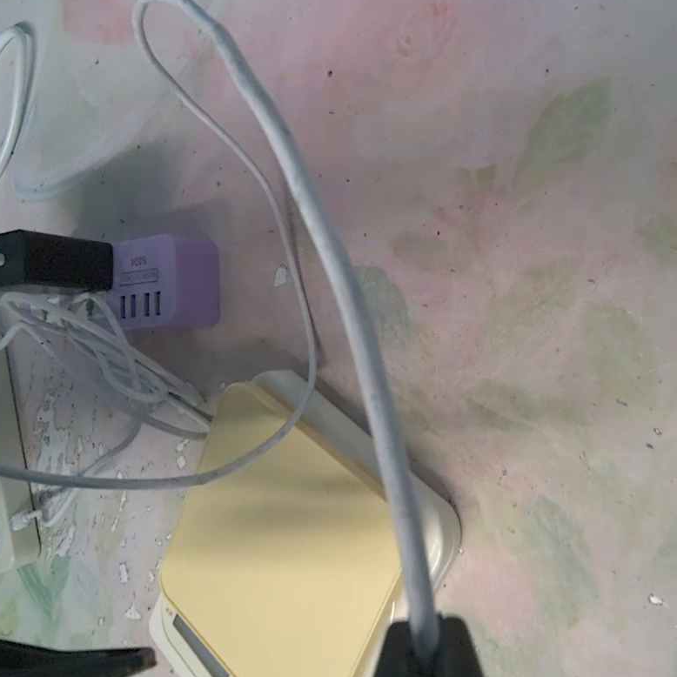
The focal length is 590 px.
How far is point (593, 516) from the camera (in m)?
0.246
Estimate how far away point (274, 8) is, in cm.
34.5
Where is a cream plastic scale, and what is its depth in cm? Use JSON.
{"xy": [280, 602], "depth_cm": 28.6}
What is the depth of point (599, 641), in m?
0.243
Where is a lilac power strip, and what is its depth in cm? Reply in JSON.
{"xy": [164, 294], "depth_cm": 33.5}
